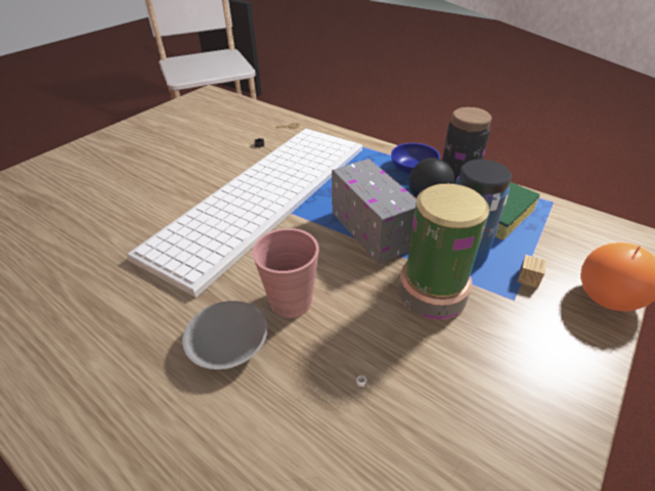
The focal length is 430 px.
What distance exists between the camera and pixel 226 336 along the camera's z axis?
49.2 centimetres

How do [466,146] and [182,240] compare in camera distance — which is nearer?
[182,240]

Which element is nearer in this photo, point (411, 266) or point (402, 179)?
point (411, 266)

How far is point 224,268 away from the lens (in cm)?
56.9

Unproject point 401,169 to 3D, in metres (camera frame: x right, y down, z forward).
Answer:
(0.127, -0.130, 0.731)

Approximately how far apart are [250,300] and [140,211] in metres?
0.274

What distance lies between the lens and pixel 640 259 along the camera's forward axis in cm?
47.6

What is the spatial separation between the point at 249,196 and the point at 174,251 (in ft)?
0.497

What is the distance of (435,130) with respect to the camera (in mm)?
2659

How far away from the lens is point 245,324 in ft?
1.649

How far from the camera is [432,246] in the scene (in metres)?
0.444

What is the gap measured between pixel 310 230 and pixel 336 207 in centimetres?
5.3

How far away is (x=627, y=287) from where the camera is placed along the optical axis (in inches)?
18.57

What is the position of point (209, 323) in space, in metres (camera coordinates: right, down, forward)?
(-0.138, 0.092, 0.500)

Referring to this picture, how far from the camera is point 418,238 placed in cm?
45.7

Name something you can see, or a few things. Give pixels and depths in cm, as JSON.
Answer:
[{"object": "box", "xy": [373, 209], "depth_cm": 54.5}, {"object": "keyboard", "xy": [242, 212], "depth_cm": 64.6}, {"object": "bowl", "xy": [224, 335], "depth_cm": 49.3}, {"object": "cup", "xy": [287, 256], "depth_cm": 52.2}]

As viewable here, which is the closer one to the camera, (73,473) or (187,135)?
(73,473)

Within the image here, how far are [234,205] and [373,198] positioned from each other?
0.742 feet
